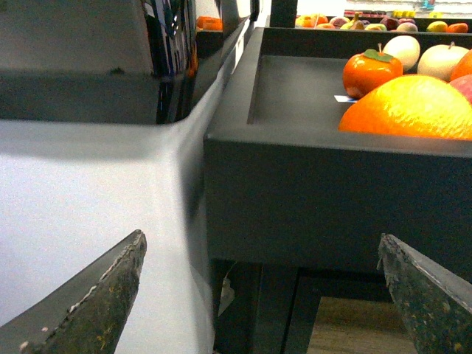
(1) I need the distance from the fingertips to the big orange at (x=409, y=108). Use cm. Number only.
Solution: 14.9
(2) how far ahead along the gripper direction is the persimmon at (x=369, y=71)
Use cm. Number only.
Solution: 31.5
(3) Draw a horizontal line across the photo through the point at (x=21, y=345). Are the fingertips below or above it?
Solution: above
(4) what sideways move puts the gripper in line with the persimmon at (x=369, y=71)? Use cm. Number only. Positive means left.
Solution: -16.2
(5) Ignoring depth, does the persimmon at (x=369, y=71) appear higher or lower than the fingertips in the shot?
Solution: higher
